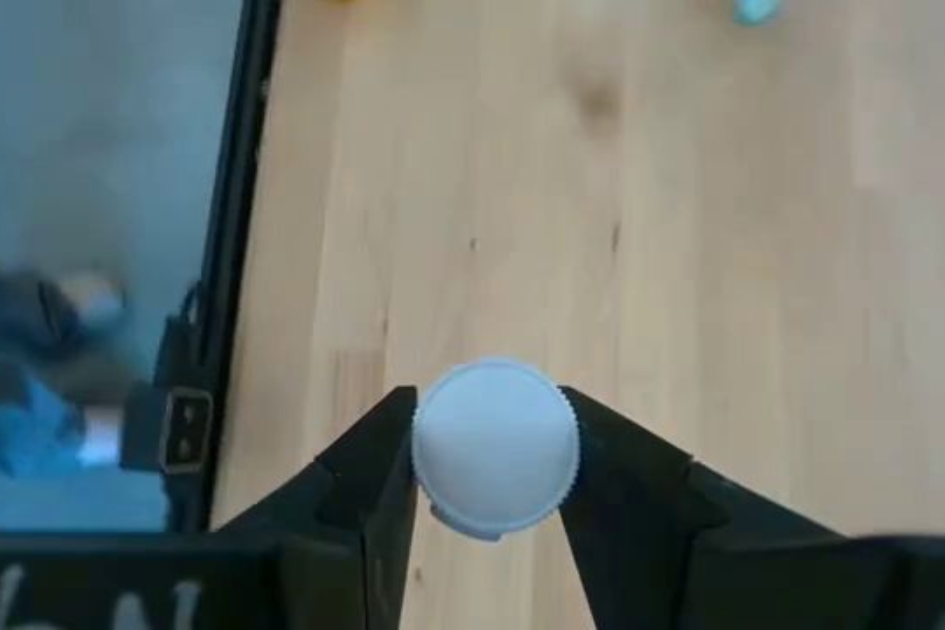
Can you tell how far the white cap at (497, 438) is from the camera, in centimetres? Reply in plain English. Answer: Looking through the camera, the white cap at (497, 438) is about 8.8 centimetres away.
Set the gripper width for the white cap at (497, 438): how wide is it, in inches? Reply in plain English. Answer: The white cap at (497, 438) is approximately 1.0 inches in width.
